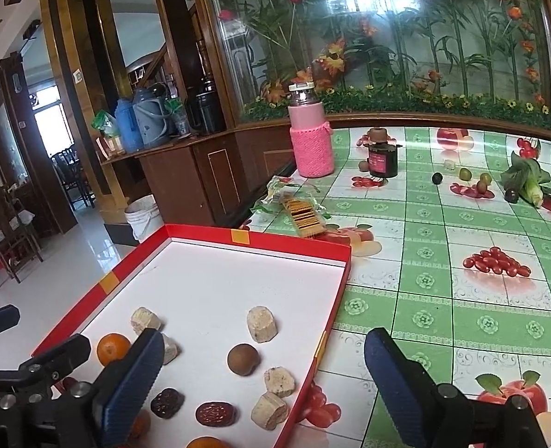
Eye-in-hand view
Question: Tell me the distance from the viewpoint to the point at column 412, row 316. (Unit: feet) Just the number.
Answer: 0.8

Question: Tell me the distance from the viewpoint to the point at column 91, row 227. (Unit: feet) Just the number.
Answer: 9.1

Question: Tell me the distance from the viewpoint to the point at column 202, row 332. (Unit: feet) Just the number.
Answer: 0.8

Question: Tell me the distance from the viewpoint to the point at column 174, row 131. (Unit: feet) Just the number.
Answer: 4.9

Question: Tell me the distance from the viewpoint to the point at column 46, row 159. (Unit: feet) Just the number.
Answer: 8.5

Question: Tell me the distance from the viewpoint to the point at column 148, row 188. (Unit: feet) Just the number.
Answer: 6.8

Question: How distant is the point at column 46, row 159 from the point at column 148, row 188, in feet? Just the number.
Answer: 6.3

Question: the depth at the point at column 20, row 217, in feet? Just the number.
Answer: 6.8

